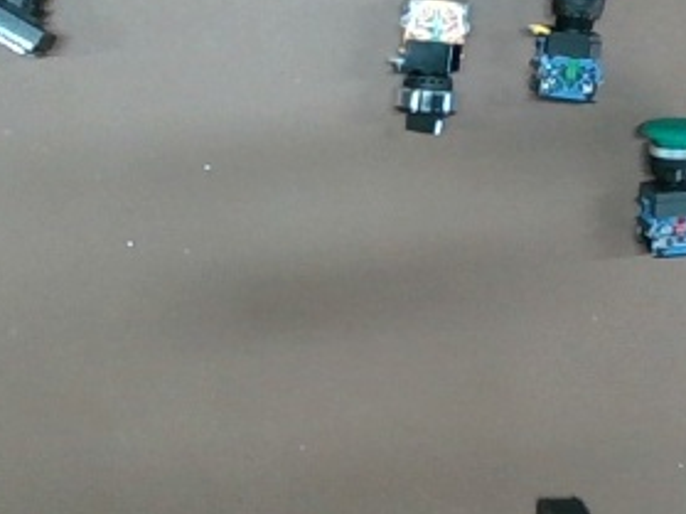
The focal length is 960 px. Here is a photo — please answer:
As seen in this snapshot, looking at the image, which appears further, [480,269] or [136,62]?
[480,269]

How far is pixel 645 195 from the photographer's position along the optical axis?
1.834 feet

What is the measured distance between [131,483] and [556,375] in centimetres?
27.9

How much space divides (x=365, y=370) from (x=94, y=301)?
17.2 cm

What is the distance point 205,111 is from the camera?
552mm

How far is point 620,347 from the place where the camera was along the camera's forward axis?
602 millimetres

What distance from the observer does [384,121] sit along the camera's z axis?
557mm

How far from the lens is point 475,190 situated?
570 millimetres

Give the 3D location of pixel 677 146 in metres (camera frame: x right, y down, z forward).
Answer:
(0.189, -0.063, 0.537)

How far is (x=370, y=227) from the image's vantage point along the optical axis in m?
0.576

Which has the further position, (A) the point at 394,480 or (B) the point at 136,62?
(A) the point at 394,480

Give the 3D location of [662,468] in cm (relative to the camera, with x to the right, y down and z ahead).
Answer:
(20.5, 13.4, 62.8)

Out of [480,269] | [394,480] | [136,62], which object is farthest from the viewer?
[394,480]

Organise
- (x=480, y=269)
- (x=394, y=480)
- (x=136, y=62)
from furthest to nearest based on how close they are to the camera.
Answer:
(x=394, y=480) → (x=480, y=269) → (x=136, y=62)

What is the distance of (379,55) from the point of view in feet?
1.788

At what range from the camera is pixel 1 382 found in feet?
1.966

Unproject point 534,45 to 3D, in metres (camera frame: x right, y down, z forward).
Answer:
(0.111, -0.123, 0.544)

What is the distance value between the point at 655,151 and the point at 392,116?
0.152 meters

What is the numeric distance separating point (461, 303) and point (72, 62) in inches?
10.77

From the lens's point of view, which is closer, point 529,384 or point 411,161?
point 411,161

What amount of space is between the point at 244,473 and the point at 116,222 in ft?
0.595

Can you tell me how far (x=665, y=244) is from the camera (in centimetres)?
55.7

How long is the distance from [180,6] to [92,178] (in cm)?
11.5
